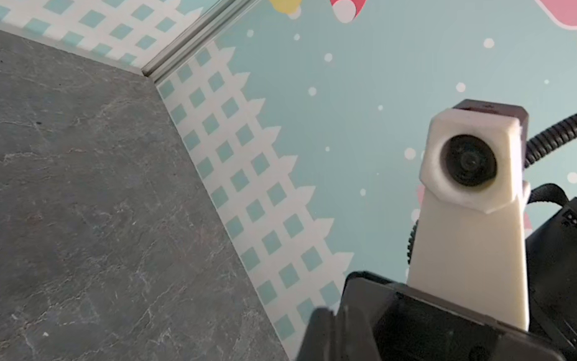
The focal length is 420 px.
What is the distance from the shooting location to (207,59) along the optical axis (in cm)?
83.0

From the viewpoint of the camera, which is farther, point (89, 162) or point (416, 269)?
point (89, 162)

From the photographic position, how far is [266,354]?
0.66 m

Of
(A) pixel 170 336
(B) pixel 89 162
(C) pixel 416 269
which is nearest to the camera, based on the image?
(C) pixel 416 269

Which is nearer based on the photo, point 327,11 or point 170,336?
point 170,336

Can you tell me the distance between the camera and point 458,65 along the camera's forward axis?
63.7cm

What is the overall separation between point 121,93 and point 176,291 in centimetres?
32.1

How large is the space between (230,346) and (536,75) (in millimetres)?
572

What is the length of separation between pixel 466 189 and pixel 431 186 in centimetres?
1.4

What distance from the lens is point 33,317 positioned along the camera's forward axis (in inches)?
16.50

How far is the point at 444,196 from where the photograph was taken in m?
0.17

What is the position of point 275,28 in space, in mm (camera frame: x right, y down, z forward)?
(-22, -274, 770)

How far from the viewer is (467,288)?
0.17 meters

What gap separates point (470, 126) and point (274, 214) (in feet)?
2.06

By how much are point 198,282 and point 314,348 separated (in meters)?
0.56

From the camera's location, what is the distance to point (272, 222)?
2.529 feet

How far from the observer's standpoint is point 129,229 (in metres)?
0.56

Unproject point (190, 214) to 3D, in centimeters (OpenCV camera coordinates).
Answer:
(-14.7, 4.2, 69.0)

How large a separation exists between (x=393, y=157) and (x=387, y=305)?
1.786 ft

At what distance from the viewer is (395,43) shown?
0.68 metres

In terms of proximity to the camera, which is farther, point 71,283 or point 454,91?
point 454,91

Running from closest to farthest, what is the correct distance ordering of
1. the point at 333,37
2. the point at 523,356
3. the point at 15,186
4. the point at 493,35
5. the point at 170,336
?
the point at 523,356 → the point at 15,186 → the point at 170,336 → the point at 493,35 → the point at 333,37

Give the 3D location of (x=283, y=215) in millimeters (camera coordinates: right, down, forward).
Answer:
(-4, 50, 763)
